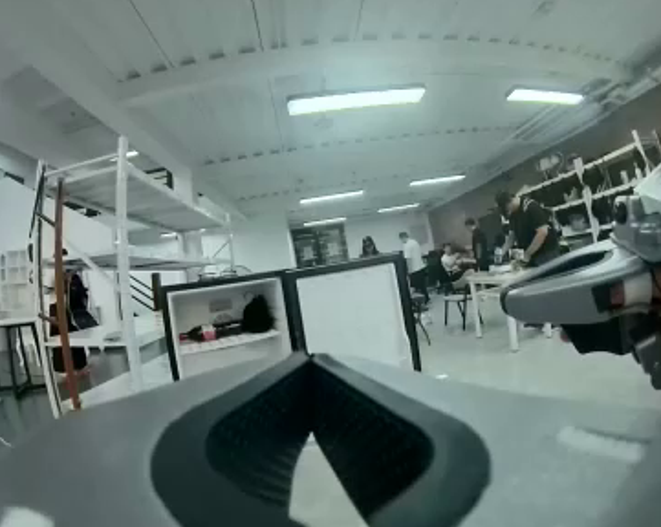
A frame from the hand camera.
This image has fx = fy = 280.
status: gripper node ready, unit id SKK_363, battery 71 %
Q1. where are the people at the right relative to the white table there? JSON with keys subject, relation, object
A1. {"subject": "people", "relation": "next to", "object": "white table"}

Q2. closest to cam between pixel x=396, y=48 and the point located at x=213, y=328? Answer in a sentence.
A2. Between pixel x=396, y=48 and the point located at x=213, y=328, the one closer to the camera is the point located at x=213, y=328.

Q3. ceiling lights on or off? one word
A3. On

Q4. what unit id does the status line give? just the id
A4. SKK_363

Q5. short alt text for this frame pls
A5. Gripper view of a busy workshop

